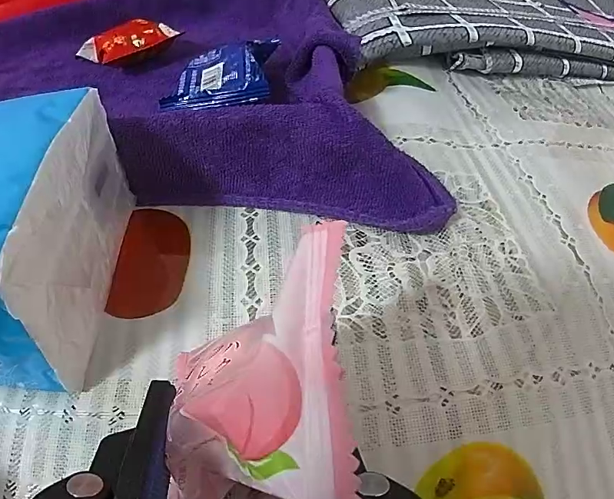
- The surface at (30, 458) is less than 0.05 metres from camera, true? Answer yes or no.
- no
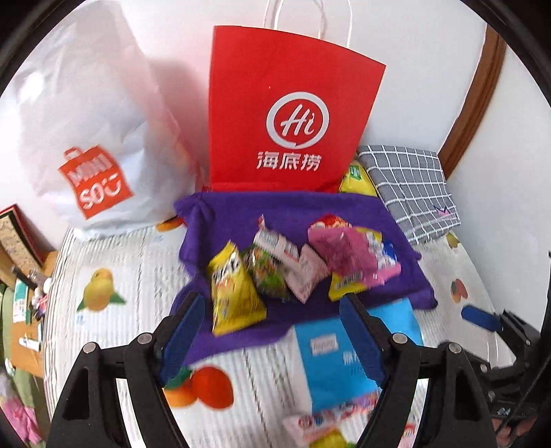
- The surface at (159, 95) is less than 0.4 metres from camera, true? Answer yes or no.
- yes
